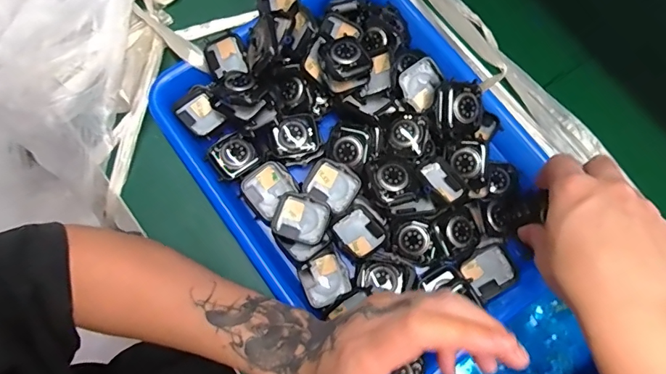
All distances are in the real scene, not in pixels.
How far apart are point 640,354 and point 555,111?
239 mm

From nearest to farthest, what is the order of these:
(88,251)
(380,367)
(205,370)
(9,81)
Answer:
(380,367)
(88,251)
(9,81)
(205,370)

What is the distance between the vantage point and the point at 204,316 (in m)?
0.301

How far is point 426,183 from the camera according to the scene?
34.9 cm

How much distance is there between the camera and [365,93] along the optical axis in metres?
0.373

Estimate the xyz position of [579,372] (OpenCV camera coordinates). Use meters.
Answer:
(0.197, 0.149, 0.354)

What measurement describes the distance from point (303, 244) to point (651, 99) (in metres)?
0.919

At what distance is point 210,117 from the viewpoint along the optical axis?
1.262ft

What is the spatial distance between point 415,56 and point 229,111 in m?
0.171

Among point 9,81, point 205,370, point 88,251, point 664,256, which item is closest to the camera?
point 664,256

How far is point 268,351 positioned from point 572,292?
190mm

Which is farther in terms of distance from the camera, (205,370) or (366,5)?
(205,370)

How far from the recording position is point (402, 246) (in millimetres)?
360

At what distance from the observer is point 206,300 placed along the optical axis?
307mm

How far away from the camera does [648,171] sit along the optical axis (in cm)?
91.7

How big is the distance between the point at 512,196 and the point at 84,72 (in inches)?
15.53

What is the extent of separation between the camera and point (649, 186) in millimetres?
913

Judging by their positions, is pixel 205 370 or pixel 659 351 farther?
pixel 205 370

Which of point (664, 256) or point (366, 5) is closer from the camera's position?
point (664, 256)

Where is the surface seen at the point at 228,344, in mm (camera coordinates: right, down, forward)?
(-69, 105, 294)

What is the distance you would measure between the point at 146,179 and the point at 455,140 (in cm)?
27.0

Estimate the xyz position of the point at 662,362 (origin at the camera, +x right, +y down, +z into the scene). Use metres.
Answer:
(0.164, 0.088, 0.221)

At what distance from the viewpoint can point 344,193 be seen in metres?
0.369
